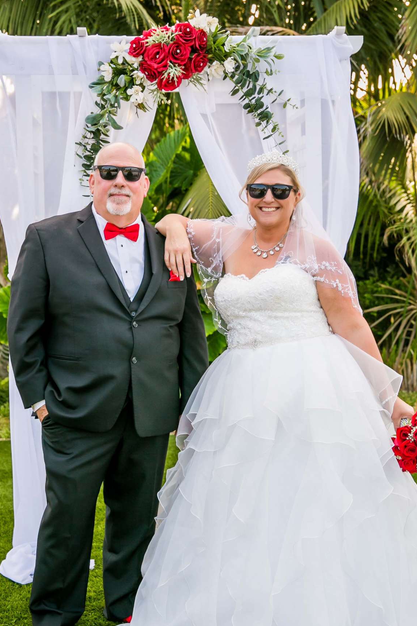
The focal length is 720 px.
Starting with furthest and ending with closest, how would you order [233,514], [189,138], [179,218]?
[189,138], [179,218], [233,514]

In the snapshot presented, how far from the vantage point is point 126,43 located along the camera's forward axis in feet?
11.8

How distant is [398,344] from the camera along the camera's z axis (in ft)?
29.2

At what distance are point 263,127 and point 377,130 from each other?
339 centimetres

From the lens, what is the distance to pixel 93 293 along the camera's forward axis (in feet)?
9.61

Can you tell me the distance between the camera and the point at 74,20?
6.92 meters

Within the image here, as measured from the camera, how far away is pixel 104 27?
23.7 feet

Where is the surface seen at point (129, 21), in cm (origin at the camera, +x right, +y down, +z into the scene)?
(-70, -257, 654)

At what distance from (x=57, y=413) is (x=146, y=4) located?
626 cm

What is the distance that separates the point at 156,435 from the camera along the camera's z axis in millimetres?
3043

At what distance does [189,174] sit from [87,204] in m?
3.97

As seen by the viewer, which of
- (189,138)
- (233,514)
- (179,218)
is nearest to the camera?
(233,514)

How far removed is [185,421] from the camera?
10.2 feet

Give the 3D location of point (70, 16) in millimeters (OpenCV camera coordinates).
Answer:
(-1306, -2794, 6971)

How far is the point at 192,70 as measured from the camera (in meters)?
3.48

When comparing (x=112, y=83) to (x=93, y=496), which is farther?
(x=112, y=83)

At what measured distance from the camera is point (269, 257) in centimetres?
314

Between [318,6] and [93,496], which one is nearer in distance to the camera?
[93,496]

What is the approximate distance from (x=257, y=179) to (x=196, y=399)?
965 millimetres

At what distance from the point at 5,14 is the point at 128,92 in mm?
4228

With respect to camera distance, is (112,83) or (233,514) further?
(112,83)

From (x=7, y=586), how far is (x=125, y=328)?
166 cm

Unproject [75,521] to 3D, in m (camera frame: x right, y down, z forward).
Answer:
(-0.55, 0.86, 2.95)
